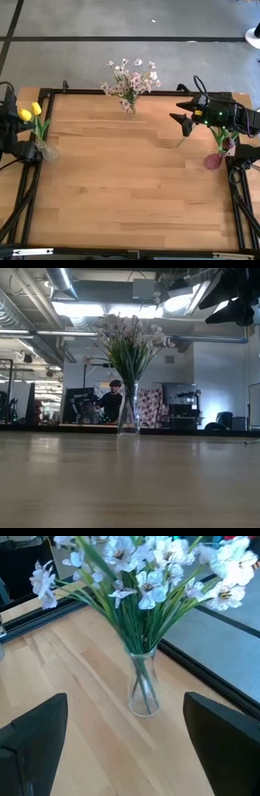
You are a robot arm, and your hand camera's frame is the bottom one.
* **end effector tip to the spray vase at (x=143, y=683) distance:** 27 cm
